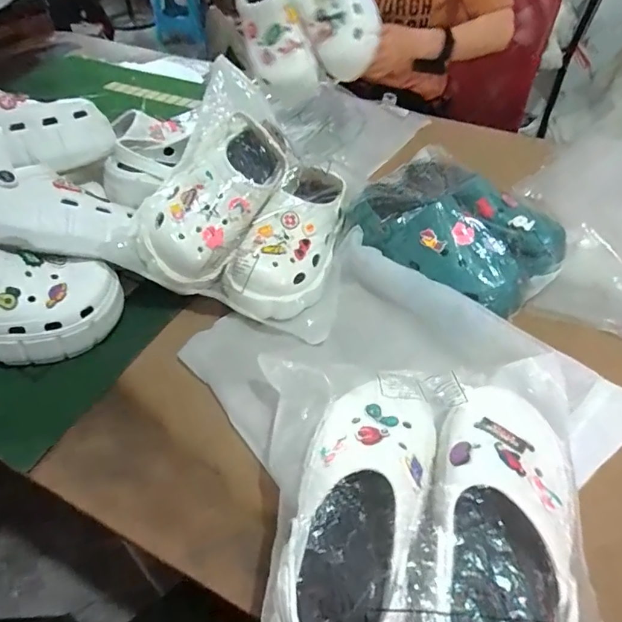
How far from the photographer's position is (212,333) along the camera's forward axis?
0.59 m

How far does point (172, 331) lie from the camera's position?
59.9 cm

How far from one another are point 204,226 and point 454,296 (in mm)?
308

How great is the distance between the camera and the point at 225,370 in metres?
0.56

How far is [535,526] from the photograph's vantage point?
338 mm

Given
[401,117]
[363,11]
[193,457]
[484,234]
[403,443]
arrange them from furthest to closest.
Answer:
[401,117] → [363,11] → [484,234] → [193,457] → [403,443]

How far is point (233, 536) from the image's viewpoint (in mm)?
442

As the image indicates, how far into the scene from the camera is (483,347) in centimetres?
49.7

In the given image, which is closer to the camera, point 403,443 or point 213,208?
point 403,443

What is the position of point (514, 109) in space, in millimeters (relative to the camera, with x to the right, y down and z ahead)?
(572, -568, 1345)

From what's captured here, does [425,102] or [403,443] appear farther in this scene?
[425,102]

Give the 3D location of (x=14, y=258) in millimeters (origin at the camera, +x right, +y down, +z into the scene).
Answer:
(-327, -58, 528)

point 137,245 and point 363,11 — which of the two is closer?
point 137,245

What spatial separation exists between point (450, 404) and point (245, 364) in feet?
0.77

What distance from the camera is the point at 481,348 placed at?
496 millimetres

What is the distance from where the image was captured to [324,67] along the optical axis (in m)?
0.80

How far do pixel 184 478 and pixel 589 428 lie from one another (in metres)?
0.40

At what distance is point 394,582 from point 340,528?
0.05 metres

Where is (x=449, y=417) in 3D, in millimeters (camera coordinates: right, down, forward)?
(121, 93, 424)

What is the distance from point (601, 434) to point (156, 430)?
44.4 cm

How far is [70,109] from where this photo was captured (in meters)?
0.61

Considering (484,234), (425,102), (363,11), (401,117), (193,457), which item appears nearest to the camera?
(193,457)

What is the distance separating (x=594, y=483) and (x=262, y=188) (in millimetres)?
478
